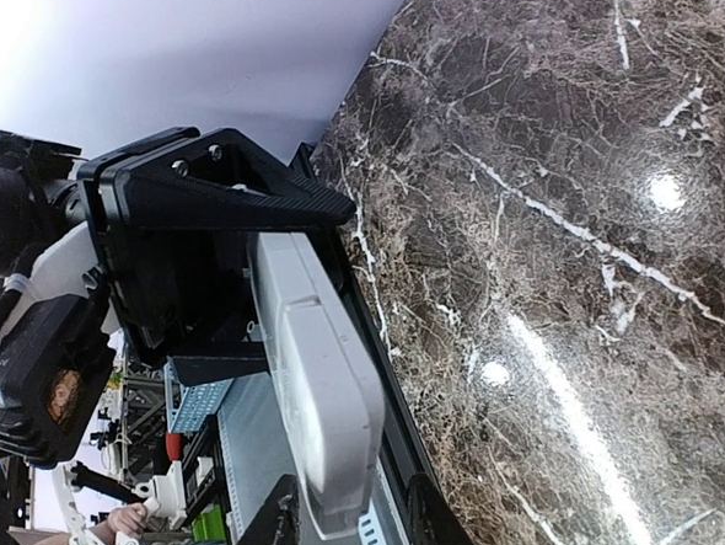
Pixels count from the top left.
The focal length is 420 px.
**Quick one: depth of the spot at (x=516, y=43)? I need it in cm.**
The depth is 32.2 cm.

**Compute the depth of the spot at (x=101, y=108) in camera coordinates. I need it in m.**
I'd say 0.498 m.

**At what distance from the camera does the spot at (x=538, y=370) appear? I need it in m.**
I'd estimate 0.262 m.

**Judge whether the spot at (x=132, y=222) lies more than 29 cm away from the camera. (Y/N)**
N.

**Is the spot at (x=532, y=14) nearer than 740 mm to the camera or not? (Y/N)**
Y.

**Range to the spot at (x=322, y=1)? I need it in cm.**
The camera is 49.6 cm from the spot at (x=322, y=1).

